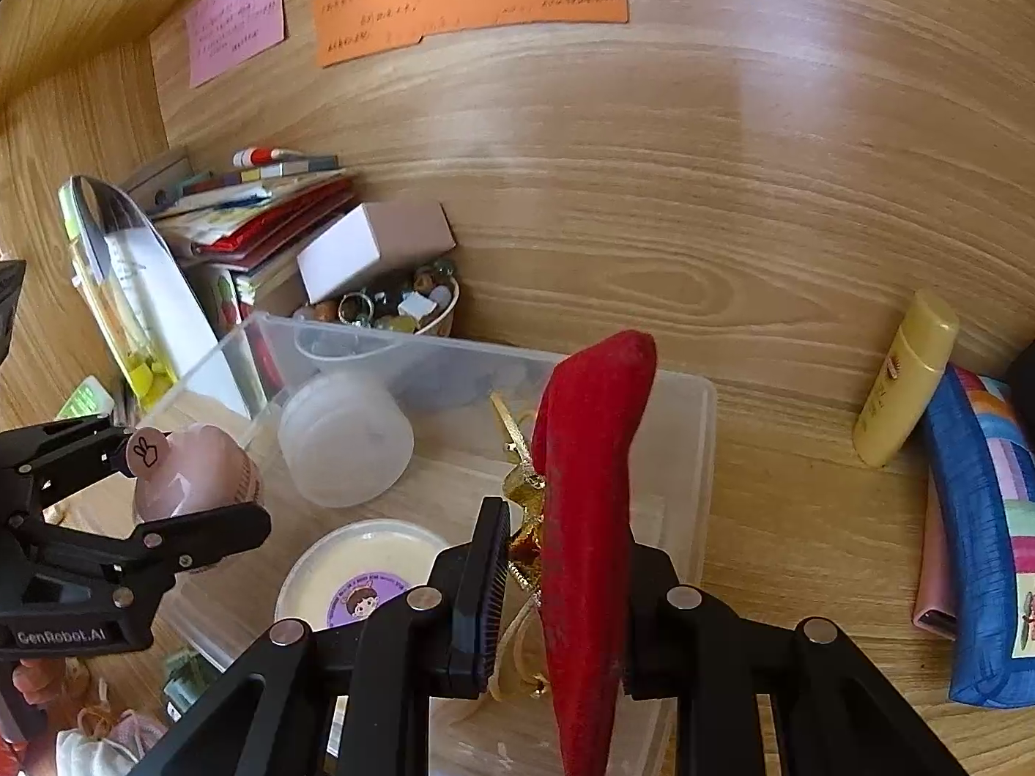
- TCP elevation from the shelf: 7 centimeters
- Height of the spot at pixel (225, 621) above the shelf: 0 centimeters
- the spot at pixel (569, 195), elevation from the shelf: 11 centimeters
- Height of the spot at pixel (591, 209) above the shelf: 10 centimeters
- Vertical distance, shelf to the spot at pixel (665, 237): 9 centimeters
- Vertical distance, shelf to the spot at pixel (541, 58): 19 centimeters
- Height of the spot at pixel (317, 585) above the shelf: 7 centimeters
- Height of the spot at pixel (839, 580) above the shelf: 0 centimeters
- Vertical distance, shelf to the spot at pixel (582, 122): 15 centimeters
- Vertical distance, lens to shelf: 19 centimeters
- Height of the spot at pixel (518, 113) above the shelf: 16 centimeters
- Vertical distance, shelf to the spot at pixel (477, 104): 17 centimeters
